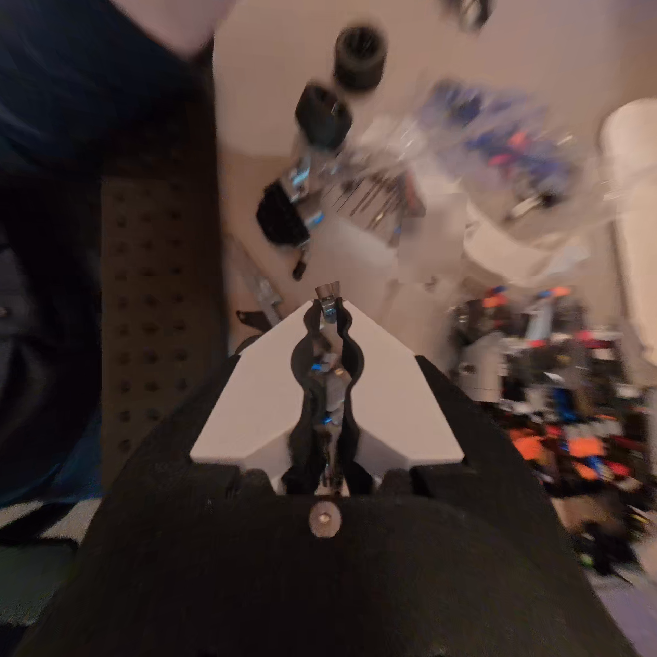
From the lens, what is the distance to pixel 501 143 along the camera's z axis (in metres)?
0.237

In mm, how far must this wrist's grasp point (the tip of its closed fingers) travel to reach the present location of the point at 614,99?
318

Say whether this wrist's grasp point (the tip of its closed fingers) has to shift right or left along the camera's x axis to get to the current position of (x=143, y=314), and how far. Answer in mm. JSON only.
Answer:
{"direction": "left", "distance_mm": 142}

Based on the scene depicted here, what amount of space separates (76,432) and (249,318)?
246 mm

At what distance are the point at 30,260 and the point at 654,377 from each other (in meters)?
0.536

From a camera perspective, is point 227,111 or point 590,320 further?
point 227,111

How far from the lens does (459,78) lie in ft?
0.799

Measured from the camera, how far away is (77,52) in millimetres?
163

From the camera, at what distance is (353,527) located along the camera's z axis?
1.91 inches

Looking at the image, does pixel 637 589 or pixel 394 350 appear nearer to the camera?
pixel 394 350

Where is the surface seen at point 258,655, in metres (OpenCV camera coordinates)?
(-0.009, 0.043, 0.036)

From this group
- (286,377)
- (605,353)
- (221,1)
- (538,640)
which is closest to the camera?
(538,640)

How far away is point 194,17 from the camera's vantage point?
6.04 inches

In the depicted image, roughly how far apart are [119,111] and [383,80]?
0.216 metres

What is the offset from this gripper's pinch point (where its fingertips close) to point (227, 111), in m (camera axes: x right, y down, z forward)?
(-0.091, -0.179, 0.094)

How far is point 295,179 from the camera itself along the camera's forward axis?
222 millimetres

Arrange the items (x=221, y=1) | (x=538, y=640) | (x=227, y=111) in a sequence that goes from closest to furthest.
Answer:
(x=538, y=640) < (x=221, y=1) < (x=227, y=111)

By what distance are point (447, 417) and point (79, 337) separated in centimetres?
32.8

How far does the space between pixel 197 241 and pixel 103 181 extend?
0.095 meters

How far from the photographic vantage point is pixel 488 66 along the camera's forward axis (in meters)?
0.243

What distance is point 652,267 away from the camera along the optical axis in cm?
22.3

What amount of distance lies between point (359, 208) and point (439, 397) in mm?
199

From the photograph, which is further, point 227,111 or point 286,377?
point 227,111

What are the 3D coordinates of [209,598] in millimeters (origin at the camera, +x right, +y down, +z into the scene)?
(-18, 40, 41)

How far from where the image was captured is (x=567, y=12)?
246mm

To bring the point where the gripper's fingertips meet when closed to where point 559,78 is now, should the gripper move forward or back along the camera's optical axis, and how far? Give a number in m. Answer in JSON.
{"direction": "forward", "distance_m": 0.088}

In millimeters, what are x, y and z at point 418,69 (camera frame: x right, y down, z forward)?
(80, -230, 245)
